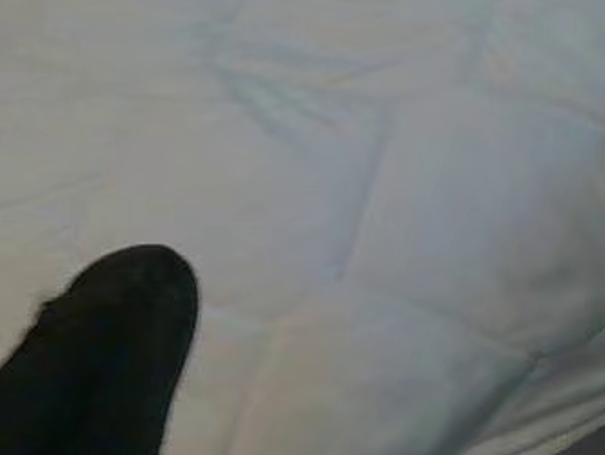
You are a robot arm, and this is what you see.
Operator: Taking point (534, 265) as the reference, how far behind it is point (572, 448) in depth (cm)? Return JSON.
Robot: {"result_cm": 4.7}
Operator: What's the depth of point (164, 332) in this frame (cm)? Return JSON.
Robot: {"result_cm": 9.3}
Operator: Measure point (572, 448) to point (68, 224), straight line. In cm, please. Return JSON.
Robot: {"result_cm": 24.5}
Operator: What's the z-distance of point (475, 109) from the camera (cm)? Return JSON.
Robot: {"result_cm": 31.4}
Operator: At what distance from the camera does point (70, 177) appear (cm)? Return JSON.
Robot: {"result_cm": 32.8}
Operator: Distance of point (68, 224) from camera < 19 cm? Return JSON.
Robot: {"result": false}
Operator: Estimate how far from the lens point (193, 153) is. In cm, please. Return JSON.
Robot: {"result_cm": 32.3}
